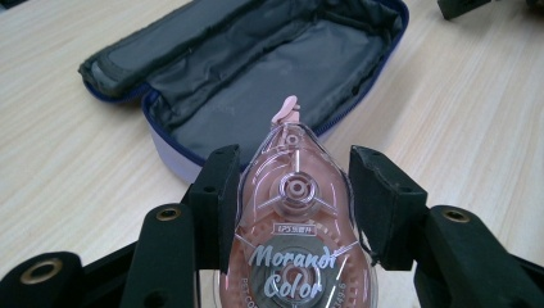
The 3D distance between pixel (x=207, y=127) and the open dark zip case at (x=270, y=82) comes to 69 millimeters.
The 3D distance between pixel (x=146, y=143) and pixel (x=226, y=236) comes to 163 millimeters.
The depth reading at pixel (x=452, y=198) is 187 millimeters.
